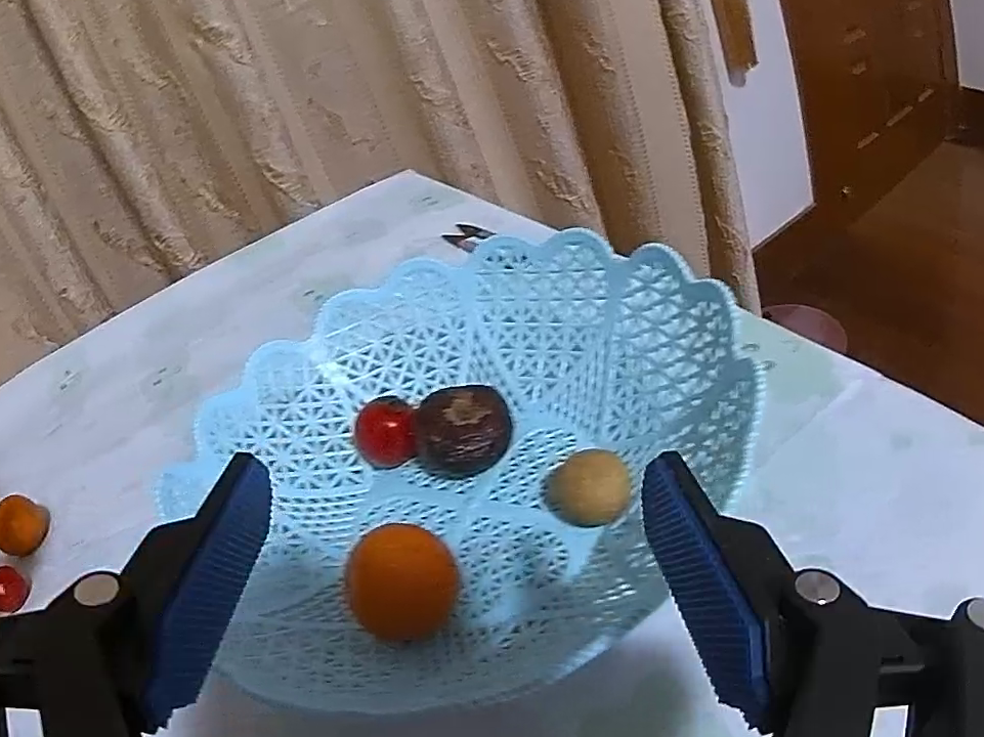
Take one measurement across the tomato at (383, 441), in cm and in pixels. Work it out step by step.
True span ≈ 3.0 cm
Edges: (383, 397), (383, 468)
Span in pixels = 468 − 397 = 71 px
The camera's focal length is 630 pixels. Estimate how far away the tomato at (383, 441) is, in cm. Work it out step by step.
Depth = focal length × true span / span in pixels = 630 × 3.0 / 71 = 26.6 cm
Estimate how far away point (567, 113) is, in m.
0.862
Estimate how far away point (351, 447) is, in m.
0.269
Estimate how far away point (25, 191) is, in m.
0.583
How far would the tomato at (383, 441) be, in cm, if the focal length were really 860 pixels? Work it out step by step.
Depth = focal length × true span / span in pixels = 860 × 3.0 / 71 = 36.3 cm
